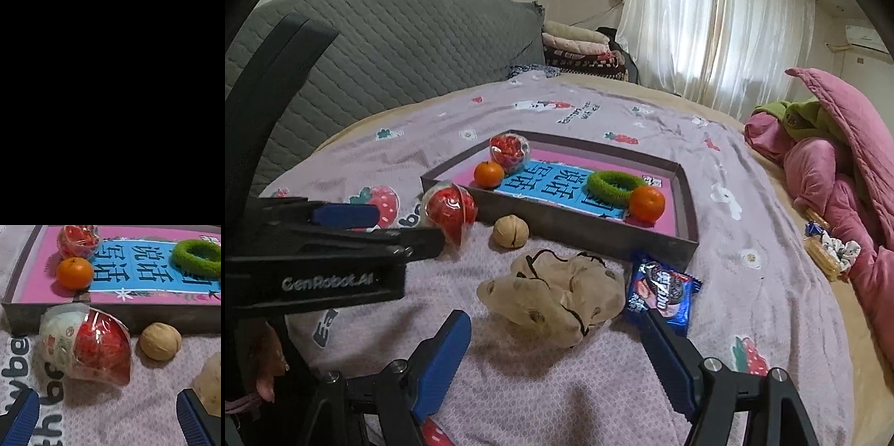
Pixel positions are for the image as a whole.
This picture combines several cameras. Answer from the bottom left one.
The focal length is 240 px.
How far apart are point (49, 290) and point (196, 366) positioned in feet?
0.535

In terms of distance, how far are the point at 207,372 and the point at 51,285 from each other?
0.176 metres

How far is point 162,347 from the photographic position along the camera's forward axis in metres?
0.188

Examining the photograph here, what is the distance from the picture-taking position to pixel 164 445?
6.33 inches

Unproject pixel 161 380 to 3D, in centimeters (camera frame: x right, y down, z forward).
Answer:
(4.1, 3.6, 19.2)

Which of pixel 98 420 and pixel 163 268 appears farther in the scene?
pixel 163 268

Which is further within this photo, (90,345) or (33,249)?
(33,249)

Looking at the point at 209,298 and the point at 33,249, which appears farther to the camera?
the point at 33,249

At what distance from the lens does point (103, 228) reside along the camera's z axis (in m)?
0.348

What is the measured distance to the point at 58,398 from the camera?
0.591 ft

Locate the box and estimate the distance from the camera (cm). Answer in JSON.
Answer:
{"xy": [154, 316], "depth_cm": 20.4}

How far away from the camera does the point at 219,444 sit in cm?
7.4

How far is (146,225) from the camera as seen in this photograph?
14.03 inches

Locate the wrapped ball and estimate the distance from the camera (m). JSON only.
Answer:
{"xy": [90, 348], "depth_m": 0.151}

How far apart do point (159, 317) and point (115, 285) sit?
7.3 cm

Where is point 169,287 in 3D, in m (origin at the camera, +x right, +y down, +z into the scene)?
(0.063, -0.052, 0.256)

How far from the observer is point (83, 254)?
0.253 m

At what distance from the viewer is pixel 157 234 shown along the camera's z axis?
0.343m

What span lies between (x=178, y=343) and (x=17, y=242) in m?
0.257
